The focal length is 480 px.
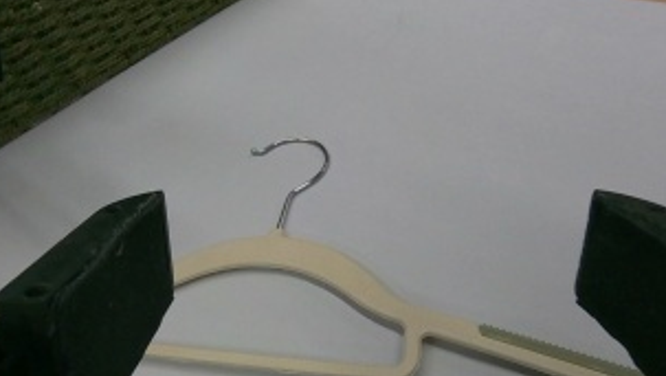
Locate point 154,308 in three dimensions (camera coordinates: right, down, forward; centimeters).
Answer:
(-3.2, 2.2, 8.6)

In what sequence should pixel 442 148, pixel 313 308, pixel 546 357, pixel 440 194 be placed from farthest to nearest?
pixel 442 148 → pixel 440 194 → pixel 313 308 → pixel 546 357

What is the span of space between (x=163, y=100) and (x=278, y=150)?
0.124 metres

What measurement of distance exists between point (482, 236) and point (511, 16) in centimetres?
22.0

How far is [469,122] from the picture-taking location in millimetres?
294

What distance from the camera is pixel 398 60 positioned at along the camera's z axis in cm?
35.4

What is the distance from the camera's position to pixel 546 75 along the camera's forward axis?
313 millimetres

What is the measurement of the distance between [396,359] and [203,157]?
182 millimetres

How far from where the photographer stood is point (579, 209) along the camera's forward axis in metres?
0.236

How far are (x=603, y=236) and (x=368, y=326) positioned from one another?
13.6 cm

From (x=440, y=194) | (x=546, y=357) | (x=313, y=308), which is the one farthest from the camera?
(x=440, y=194)

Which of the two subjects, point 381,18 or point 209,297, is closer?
point 209,297

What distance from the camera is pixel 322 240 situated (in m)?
0.248

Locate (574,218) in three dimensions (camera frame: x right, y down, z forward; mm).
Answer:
(118, 15, 232)

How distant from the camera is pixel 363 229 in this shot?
24.9 cm

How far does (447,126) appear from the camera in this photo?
0.968 feet

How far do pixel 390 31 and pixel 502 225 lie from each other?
210 millimetres

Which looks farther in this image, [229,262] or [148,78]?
[148,78]

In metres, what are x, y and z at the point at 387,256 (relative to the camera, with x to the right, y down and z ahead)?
(0.027, 0.033, 0.235)

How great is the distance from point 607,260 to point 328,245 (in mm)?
167

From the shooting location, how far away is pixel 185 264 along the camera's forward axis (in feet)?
0.806

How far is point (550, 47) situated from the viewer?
0.335 meters

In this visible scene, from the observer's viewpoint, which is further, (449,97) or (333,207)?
(449,97)
